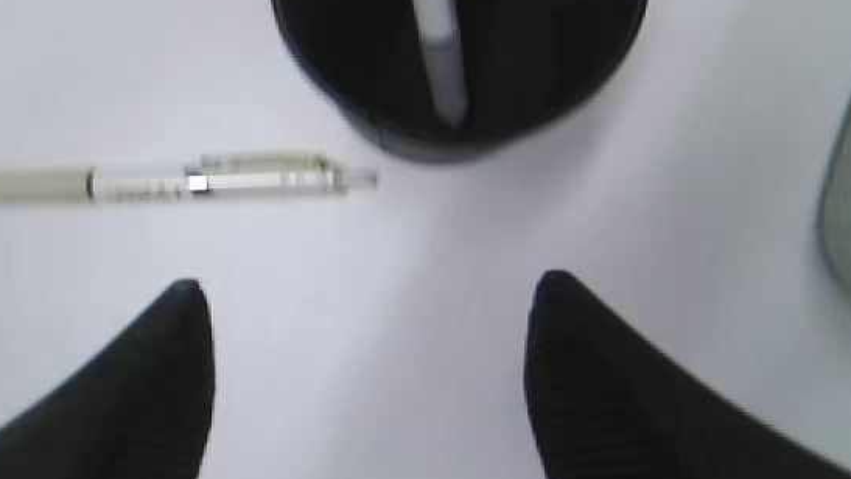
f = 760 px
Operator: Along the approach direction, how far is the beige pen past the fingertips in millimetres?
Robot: About 136 mm.
